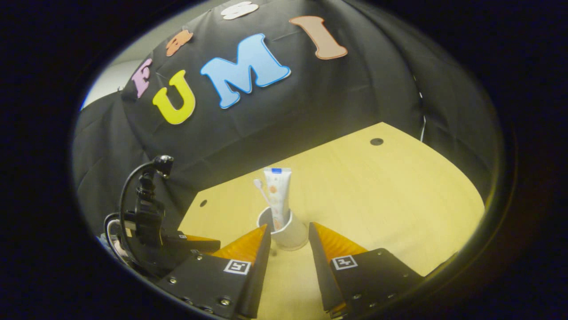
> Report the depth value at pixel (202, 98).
54.0 cm
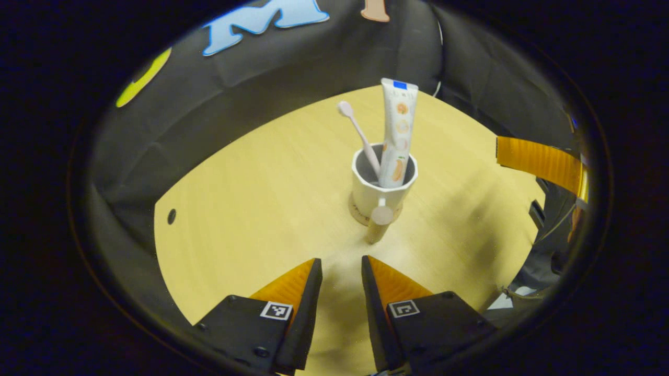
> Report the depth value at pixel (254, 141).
41.1 cm
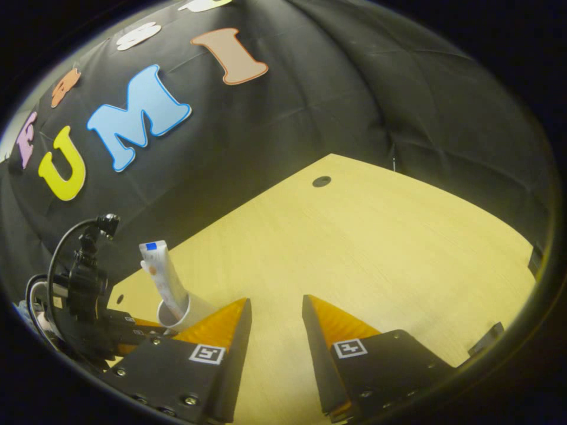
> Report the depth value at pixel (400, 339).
6.2 cm
